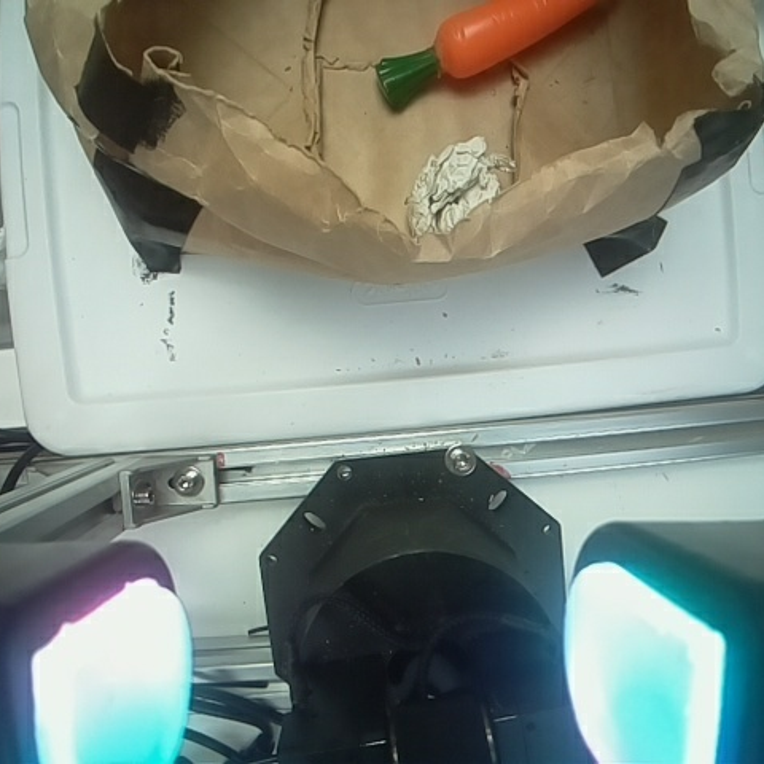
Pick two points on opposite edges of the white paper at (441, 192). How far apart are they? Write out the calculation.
True size ≈ 5.6 cm
Edge pixels: (408, 218), (492, 155)
Size in the image = √((492 - 408)² + (218 - 155)²) = 105 px
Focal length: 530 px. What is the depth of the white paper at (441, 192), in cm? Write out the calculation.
Depth = focal length × true size / size in the image = 530 × 5.6 / 105 = 28.3 cm
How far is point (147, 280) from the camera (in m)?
0.304
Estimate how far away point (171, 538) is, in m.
0.308
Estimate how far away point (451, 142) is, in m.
0.275
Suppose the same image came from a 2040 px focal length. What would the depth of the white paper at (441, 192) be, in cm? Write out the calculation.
Depth = focal length × true size / size in the image = 2040 × 5.6 / 105 = 108.8 cm
